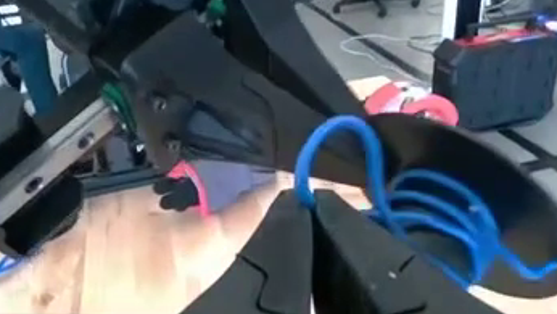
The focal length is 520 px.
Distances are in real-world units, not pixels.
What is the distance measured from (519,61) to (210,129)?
2.236 meters

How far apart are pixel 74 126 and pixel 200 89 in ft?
0.146

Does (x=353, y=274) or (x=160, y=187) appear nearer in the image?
(x=353, y=274)

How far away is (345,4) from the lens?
4.236 m

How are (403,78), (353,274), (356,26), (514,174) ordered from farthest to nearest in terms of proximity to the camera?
1. (356,26)
2. (403,78)
3. (514,174)
4. (353,274)

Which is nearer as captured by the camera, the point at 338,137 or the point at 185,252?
the point at 338,137

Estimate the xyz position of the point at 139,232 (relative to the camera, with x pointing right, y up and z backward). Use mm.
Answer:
(-139, -75, -519)

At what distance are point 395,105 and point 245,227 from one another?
20.1 cm

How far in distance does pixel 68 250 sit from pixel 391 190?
42.3 cm

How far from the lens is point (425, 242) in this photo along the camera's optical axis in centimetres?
15.7

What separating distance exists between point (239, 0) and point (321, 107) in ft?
0.143

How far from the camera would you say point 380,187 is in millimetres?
153

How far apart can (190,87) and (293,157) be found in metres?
0.039

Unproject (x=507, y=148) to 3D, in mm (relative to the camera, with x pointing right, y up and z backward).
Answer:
(922, 35, -2115)

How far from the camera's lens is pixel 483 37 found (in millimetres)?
2145

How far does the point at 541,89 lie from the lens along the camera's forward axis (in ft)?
7.328

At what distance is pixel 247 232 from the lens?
50.6 centimetres

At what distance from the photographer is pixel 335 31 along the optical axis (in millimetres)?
3648

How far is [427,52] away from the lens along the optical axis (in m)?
3.151

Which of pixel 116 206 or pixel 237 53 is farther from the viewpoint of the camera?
pixel 116 206

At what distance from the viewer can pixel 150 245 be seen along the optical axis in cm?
50.0

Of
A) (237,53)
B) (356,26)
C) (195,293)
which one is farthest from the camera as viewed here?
(356,26)

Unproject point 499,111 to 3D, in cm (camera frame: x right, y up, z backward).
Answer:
(94.1, 19.5, -222.7)
